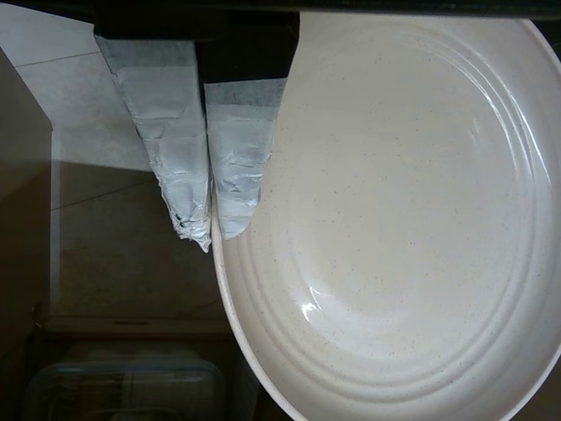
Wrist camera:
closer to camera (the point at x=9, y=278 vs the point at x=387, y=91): The point at x=387, y=91.
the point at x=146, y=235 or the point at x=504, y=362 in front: The point at x=504, y=362.
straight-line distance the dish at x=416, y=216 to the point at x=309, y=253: 5.9 centimeters.
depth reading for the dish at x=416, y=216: 18.9 centimeters.
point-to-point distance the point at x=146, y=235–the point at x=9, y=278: 38.5 centimeters.
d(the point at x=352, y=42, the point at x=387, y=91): 2.9 centimeters.
